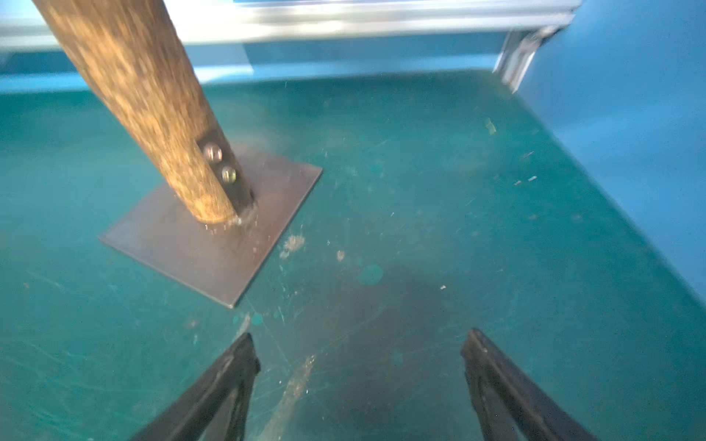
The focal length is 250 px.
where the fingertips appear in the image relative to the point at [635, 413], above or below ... Above.
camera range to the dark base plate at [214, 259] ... 20.9 cm.
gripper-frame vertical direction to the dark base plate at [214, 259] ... Down.
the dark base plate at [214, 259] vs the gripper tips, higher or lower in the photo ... Higher.
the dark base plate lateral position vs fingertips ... Left by 12.2 cm.
